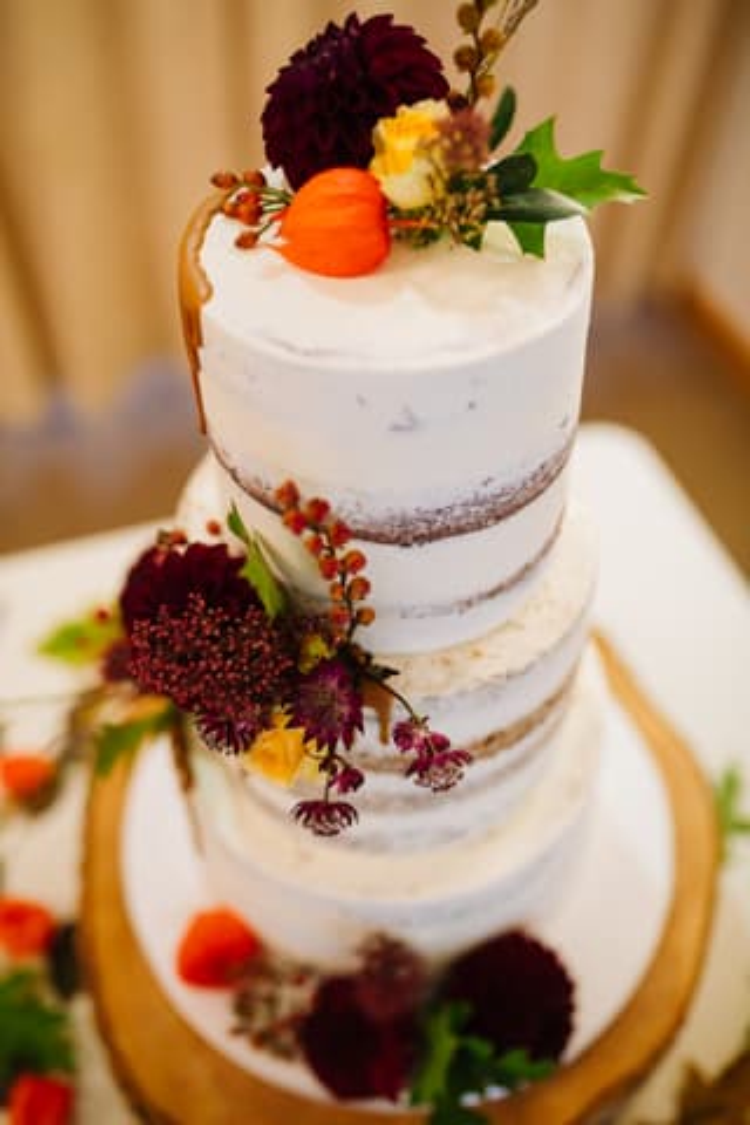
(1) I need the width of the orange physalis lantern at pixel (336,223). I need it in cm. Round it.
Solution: 4 cm
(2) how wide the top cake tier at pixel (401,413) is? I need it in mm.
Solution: 174 mm
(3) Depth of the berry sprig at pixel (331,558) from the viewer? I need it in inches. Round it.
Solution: 23 in
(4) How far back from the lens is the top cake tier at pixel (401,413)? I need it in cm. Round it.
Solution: 58 cm
